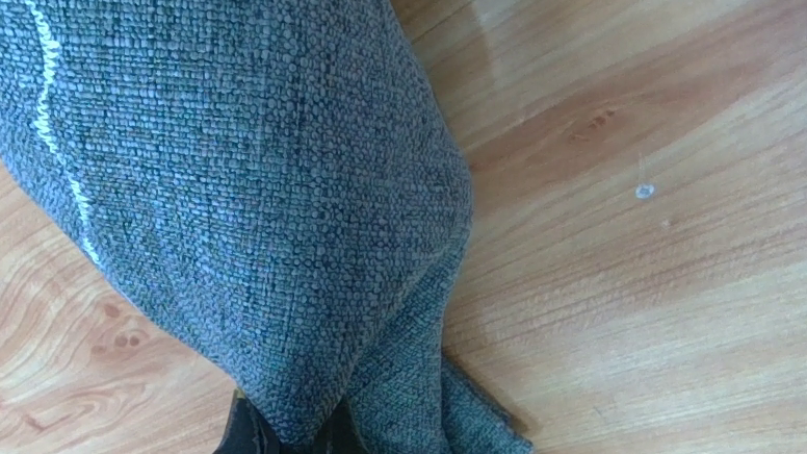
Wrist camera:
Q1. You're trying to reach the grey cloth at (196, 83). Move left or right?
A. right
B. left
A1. B.

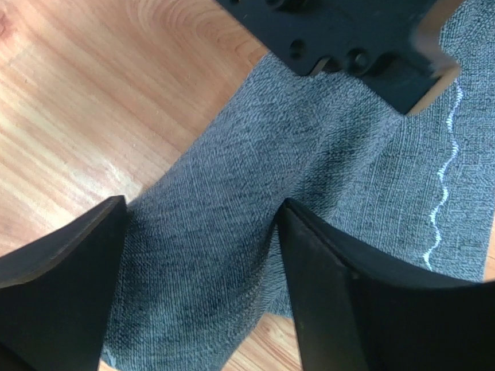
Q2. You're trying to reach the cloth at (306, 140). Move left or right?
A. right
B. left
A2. A.

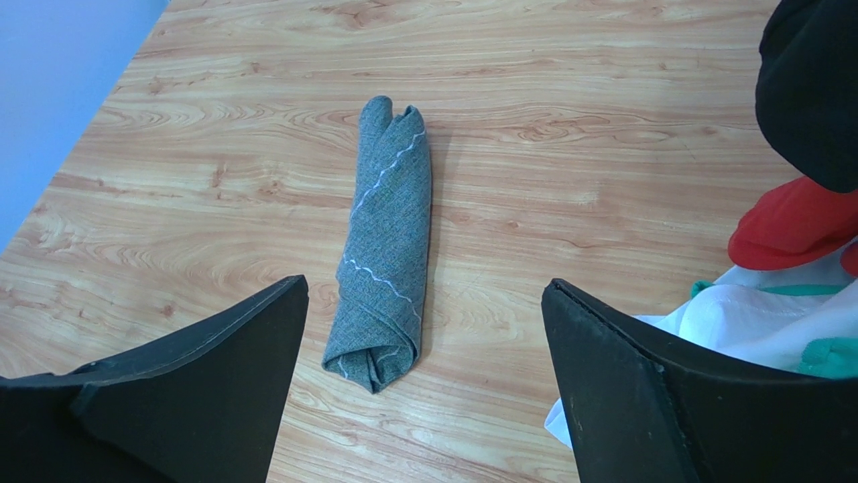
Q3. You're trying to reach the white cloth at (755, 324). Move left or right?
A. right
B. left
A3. A.

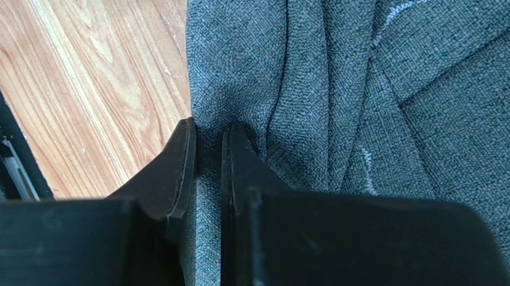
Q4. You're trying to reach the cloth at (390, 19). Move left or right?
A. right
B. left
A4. A.

